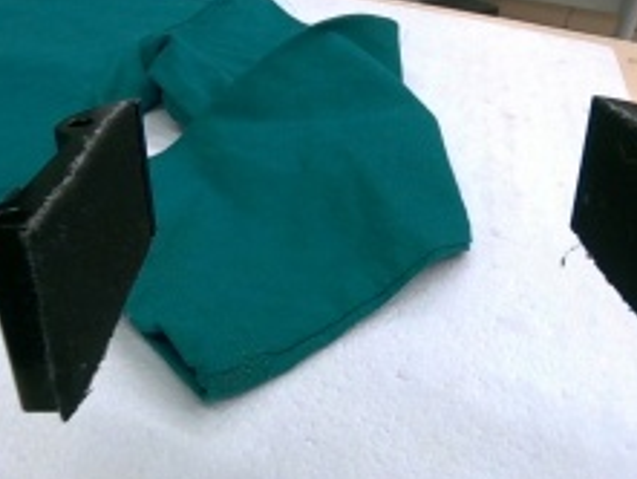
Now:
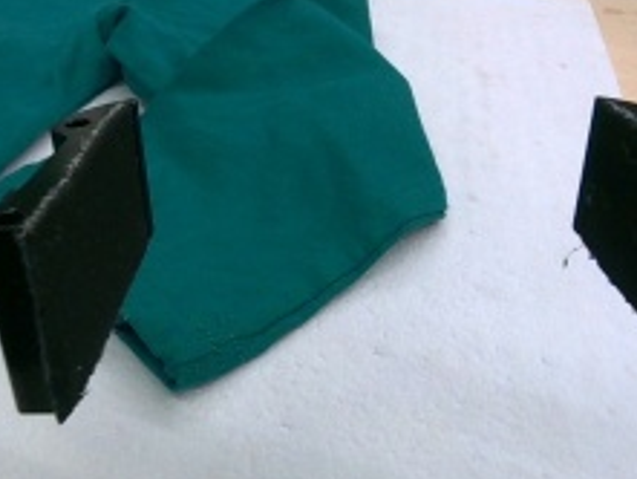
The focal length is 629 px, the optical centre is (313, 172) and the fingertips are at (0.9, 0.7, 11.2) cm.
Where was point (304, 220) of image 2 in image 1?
[332, 245]
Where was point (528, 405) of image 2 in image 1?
[547, 434]
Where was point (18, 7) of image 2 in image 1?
[65, 32]
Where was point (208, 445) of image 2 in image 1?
[235, 454]
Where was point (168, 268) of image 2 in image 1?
[201, 284]
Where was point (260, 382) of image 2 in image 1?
[287, 397]
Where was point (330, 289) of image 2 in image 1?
[356, 313]
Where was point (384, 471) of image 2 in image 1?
out of view
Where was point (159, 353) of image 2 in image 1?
[192, 363]
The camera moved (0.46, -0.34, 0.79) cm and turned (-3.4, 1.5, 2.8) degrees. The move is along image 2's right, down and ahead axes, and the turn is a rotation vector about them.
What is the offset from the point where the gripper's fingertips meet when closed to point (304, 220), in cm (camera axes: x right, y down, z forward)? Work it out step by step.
In image 1: (332, 245)
Lens distortion: small, but the shift is too small to rely on once the turn is undone
Estimated depth ≈ 18.8 cm
Right of the camera = (x - centre x) * depth / focal length = (304 - 313) * 18.8 / 629 = -0.3 cm
Down from the camera = (y - centre y) * depth / focal length = (220 - 172) * 18.8 / 629 = 1.4 cm
From the fingertips = (right, down, depth) - fingertips = (-0.3, 1.4, 18.8) - (0.9, 0.7, 11.2) = (-1.2, 0.7, 7.6) cm
Would the fingertips close on that exact spot? no
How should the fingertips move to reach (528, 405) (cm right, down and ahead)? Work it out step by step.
In image 1: (547, 434)
Lens distortion: small
With the camera's turn undone = (547, 434) rotated by (3.4, -1.5, -2.8) degrees = (535, 378)
Shift in y = 378 - 405 = -27 px
Pixels from centre = 378 - 172 = 206 px
Depth = (focal length * move down - pixels from centre * move ahead) / shift = (629 * (-0.34) - 206 * 0.79) / (-27) = (-213.86 - 162.74) / (-27) = -376.6 / (-27) = 13.9 cm
Right of the camera = (x - centre x) * depth / focal length = (528 - 313) * 13.9 / 629 = 4.8 cm
Down from the camera = (y - centre y) * depth / focal length = (405 - 172) * 13.9 / 629 = 5.1 cm
From the fingertips = (right, down, depth) - fingertips = (4.8, 5.1, 13.9) - (0.9, 0.7, 11.2) = (3.9, 4.4, 2.7) cm
Would the fingertips close on that exact spot? no
